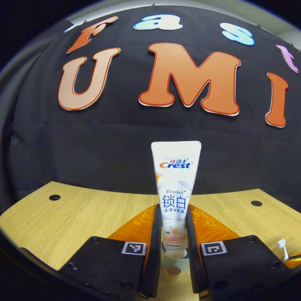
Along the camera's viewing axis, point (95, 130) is 49.6 cm out.
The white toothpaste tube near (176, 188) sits 10.8 cm from the camera.
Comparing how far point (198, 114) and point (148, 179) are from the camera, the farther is point (148, 179).
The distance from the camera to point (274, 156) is 44.9 cm.
